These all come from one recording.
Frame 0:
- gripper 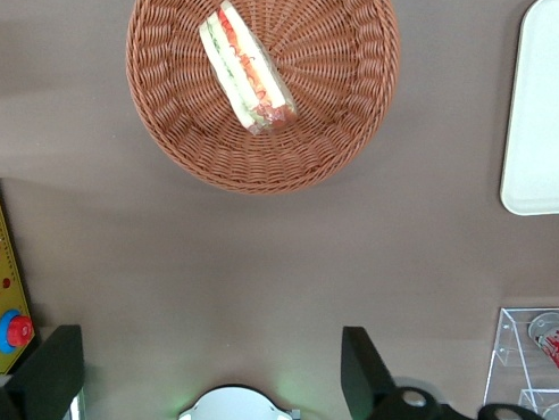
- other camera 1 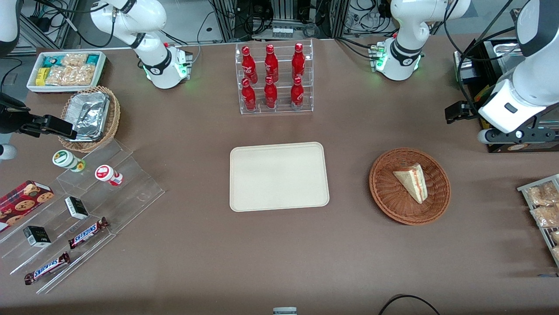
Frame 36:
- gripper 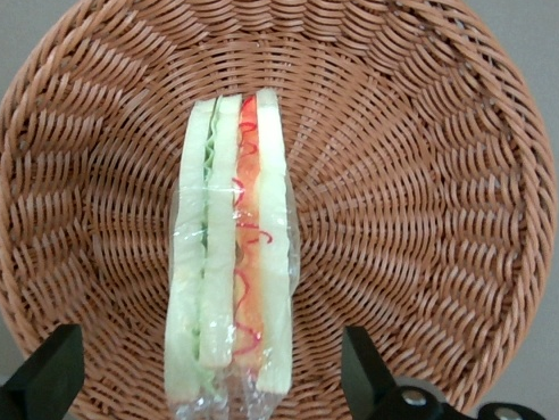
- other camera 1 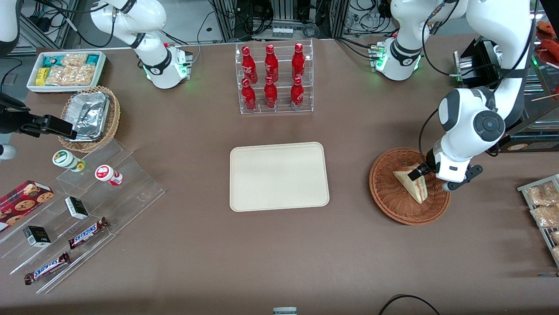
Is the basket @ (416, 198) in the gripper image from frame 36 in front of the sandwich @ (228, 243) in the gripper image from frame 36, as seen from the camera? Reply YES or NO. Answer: NO
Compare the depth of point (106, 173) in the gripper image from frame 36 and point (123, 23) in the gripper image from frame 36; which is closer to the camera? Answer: point (123, 23) in the gripper image from frame 36
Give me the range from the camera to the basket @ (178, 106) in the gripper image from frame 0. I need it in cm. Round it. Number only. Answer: 52
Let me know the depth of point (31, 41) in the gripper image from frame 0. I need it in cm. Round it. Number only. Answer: 50
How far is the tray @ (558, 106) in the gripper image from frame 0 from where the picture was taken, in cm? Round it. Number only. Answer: 54
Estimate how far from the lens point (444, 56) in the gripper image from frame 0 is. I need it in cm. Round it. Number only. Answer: 52
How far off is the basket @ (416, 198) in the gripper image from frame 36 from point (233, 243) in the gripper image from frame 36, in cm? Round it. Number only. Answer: 13
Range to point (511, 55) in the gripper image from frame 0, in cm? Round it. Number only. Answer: 52
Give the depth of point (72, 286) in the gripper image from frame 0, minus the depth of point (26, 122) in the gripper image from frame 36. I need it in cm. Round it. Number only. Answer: 43
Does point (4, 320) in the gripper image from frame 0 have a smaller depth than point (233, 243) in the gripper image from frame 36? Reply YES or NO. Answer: NO
